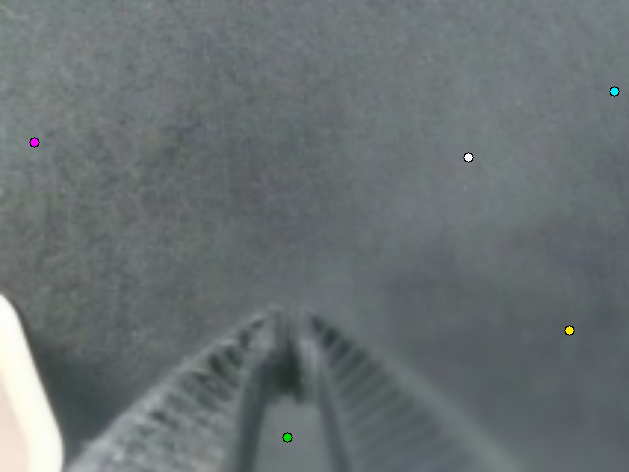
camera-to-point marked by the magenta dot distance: 207 mm
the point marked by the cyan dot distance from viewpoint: 224 mm
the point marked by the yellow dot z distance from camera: 200 mm
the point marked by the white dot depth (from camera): 214 mm
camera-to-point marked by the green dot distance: 181 mm
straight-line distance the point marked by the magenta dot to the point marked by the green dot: 127 mm
